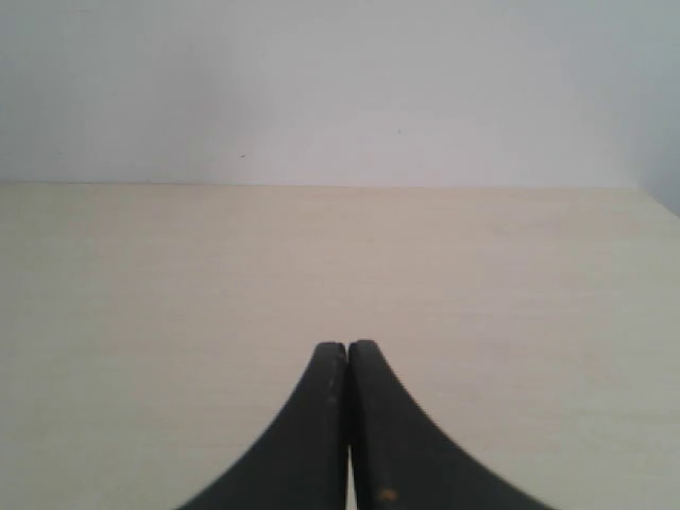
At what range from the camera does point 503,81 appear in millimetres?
643

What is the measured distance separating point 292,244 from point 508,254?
0.24m

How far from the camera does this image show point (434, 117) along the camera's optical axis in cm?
66.8

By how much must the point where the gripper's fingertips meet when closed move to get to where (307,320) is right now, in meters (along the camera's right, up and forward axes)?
(-0.029, -0.043, 0.340)

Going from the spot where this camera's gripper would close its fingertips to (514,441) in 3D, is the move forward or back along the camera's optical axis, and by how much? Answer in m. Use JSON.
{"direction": "forward", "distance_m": 0.233}

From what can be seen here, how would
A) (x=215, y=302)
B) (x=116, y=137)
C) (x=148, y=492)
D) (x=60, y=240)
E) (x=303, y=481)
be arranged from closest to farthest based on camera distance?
(x=303, y=481), (x=148, y=492), (x=215, y=302), (x=60, y=240), (x=116, y=137)

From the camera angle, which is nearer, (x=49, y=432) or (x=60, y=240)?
(x=49, y=432)

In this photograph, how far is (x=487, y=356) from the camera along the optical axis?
1.398 feet

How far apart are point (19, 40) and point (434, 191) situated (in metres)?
0.54

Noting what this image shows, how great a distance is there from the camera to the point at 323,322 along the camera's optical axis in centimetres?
46.0

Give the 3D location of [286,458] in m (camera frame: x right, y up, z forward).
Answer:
(-0.007, -0.031, 0.073)

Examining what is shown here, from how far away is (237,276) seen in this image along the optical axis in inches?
20.43

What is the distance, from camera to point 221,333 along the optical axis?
17.42 inches

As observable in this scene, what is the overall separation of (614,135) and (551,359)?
1.277 ft

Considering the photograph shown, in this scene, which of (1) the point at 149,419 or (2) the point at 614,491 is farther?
(1) the point at 149,419

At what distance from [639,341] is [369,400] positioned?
443 millimetres

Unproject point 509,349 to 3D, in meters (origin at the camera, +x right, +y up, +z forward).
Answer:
(0.141, -0.096, 0.435)

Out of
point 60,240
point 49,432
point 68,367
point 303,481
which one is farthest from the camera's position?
point 60,240

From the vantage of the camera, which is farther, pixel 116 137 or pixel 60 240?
pixel 116 137

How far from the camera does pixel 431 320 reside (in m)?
0.47

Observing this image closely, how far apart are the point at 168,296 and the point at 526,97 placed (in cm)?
48.2

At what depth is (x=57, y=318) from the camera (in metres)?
0.45

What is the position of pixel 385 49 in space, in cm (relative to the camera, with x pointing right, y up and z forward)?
(5.6, 21.8, 62.4)

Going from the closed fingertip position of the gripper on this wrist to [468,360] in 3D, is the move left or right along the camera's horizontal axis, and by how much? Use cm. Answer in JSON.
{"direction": "right", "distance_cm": 10.2}

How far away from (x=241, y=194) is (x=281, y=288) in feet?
0.73

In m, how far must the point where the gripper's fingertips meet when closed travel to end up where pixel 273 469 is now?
0.05

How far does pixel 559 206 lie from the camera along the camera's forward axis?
68.7cm
